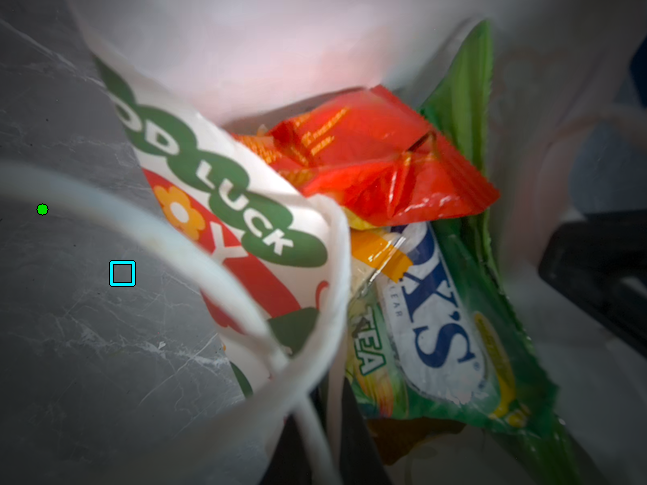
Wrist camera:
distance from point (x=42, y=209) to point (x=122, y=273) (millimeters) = 99
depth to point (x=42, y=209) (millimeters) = 278
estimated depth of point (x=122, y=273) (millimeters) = 286
